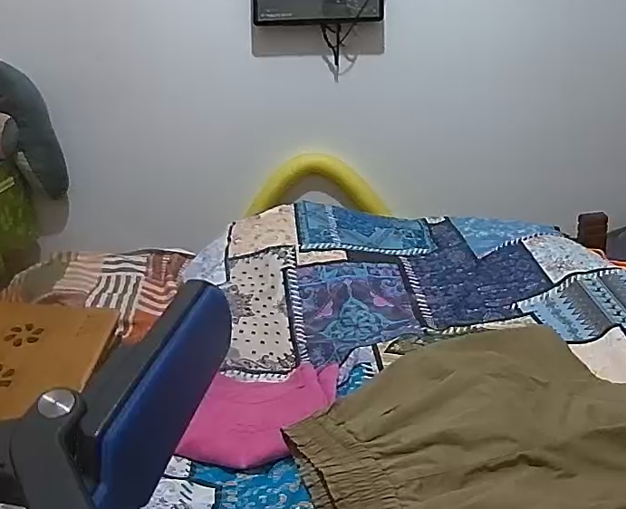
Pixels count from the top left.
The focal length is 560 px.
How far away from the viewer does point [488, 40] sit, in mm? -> 1598mm
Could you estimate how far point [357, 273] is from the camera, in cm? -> 91.4cm
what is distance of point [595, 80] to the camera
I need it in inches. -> 64.9in
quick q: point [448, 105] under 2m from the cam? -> yes
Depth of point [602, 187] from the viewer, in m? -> 1.803m
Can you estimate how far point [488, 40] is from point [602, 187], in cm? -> 70.1cm
